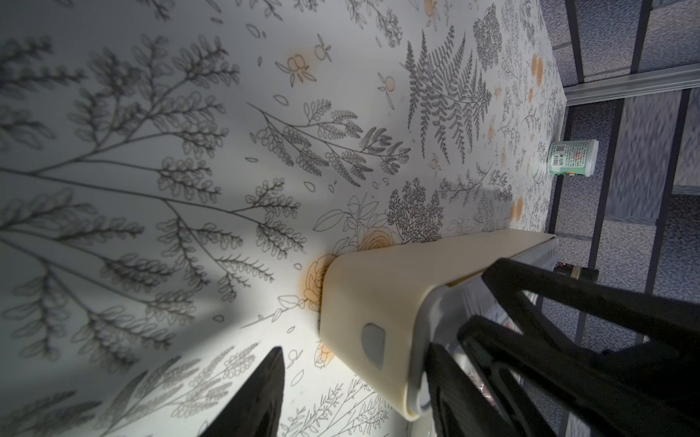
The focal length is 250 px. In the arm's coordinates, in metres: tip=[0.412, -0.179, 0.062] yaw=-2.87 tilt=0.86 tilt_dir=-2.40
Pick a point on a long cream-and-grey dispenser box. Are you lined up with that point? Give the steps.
Long cream-and-grey dispenser box: at (378, 303)
Spot straight below the gripper: (297, 318)
Gap right in the image ≈ 0.013 m
Gap up in the image ≈ 0.016 m
Image right, in the arm's axes = (cos(yaw), sin(yaw)) = (cos(-2.87), sin(-2.87)) = (-0.963, -0.268)
Image up, in the arm's axes = (-sin(yaw), cos(yaw)) = (0.268, -0.963)
Move = gap right × image right + gap up × image up = 0.013 × (-0.963, -0.268) + 0.016 × (0.268, -0.963) = (-0.008, -0.019) m
Goal = tip + move = (0.412, -0.179) + (-0.008, -0.019) = (0.404, -0.198) m
Length of the move = √((-0.008)² + (-0.019)²) = 0.021 m
Lined up (within 0.02 m)? 0.021 ≥ 0.02, so no
